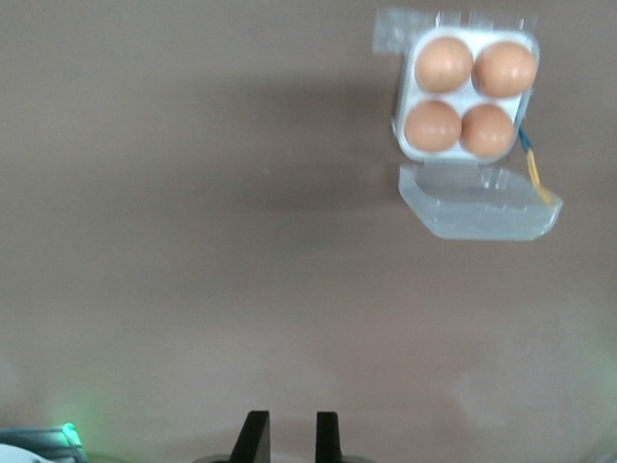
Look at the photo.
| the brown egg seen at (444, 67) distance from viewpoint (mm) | 329 |
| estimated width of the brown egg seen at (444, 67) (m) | 0.043 |
